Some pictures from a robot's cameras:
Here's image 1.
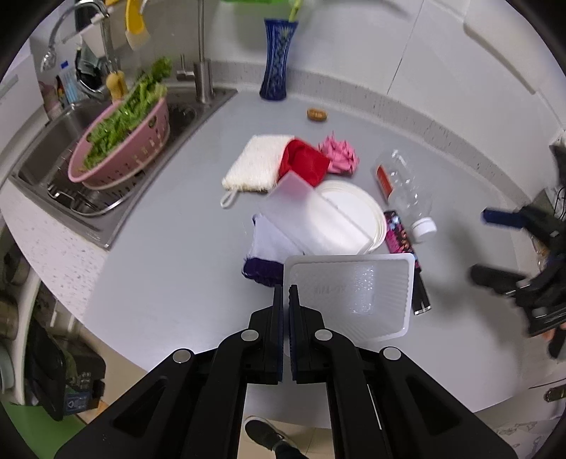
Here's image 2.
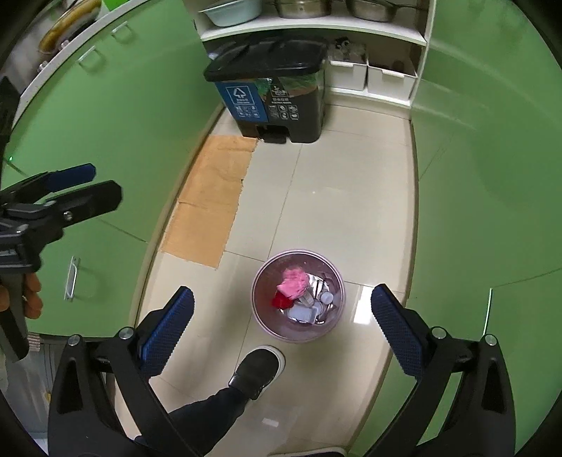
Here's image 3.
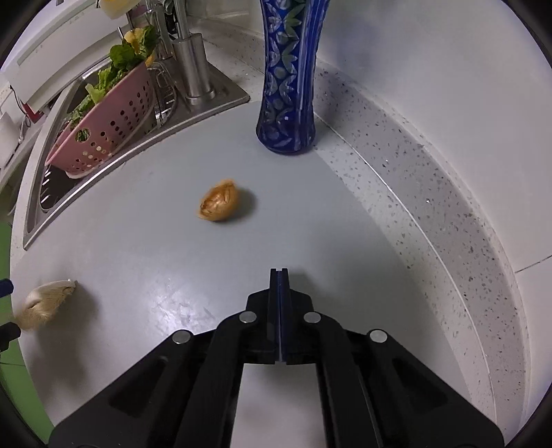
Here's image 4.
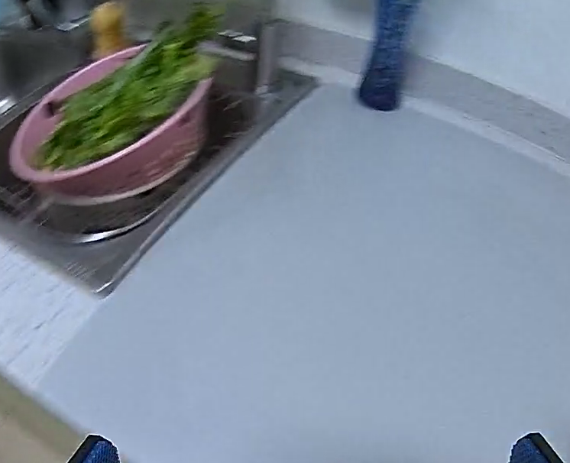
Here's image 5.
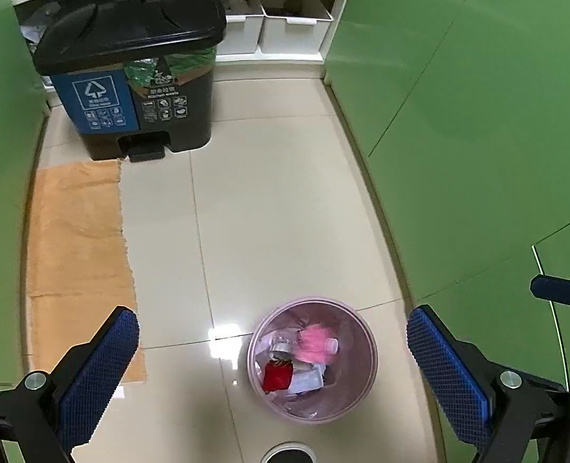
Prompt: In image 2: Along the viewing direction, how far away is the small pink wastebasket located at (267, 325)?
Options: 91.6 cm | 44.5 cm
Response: 44.5 cm

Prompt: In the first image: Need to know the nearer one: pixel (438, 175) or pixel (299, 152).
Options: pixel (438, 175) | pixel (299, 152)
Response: pixel (299, 152)

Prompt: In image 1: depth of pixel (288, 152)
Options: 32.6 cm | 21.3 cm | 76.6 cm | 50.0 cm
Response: 21.3 cm

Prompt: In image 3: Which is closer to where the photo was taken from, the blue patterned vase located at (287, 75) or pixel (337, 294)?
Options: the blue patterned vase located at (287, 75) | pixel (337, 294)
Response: the blue patterned vase located at (287, 75)

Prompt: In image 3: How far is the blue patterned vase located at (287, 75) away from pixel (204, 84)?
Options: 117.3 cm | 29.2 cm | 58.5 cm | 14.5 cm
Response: 14.5 cm

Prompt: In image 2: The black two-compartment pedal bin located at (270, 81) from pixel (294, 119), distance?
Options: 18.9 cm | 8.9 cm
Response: 18.9 cm

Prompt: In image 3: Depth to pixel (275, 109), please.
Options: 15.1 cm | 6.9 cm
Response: 15.1 cm

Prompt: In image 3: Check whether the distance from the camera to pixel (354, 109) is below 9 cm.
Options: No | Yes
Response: No

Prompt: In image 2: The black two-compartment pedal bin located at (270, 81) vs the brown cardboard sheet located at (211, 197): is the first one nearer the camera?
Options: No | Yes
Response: Yes

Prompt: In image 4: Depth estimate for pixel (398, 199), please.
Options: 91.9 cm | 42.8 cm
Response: 42.8 cm

